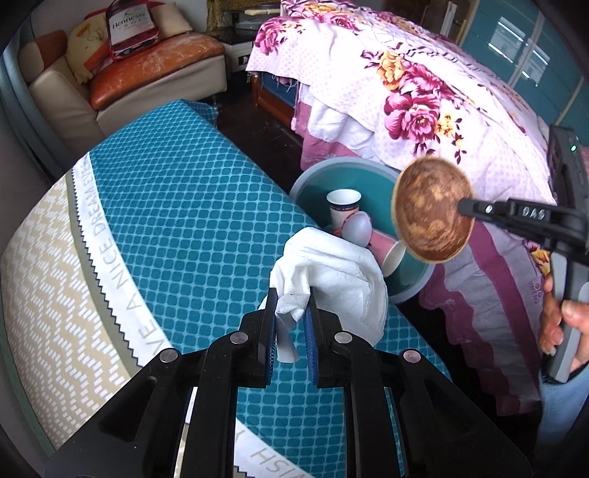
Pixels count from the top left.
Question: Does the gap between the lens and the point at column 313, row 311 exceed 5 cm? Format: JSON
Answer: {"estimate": true}

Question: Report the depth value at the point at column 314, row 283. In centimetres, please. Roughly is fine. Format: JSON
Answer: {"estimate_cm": 12}

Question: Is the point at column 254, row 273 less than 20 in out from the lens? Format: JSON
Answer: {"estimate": true}

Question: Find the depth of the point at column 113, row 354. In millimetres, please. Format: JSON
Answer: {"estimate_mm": 154}

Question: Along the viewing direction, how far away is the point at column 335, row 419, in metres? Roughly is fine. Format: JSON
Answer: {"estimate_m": 0.15}

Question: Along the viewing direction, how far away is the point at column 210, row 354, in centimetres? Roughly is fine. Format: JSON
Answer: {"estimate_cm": 7}

